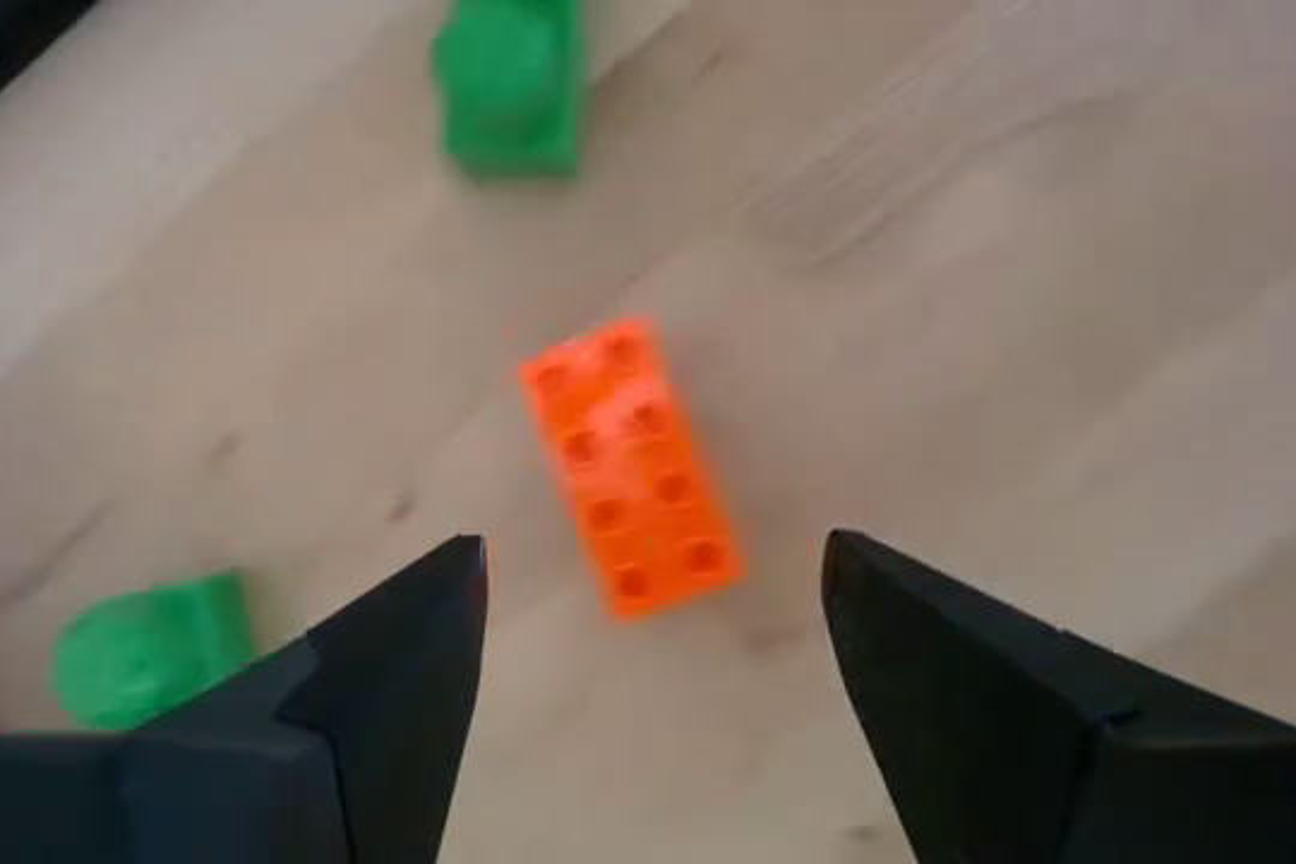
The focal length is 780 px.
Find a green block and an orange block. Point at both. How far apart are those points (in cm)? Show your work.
Green block: at (152, 646), depth ≈ 17.6 cm
Orange block: at (637, 488), depth ≈ 17.0 cm
Gap across the image ≈ 11.6 cm
Depth gap = 17.6 - 17.0 = 0.6 cm
Total distance = √(gap across the image² + depth gap²) = √(11.6² + 0.6²) = 11.6 cm
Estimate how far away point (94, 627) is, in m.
0.174
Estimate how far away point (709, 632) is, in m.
0.189
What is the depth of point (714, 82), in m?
0.191
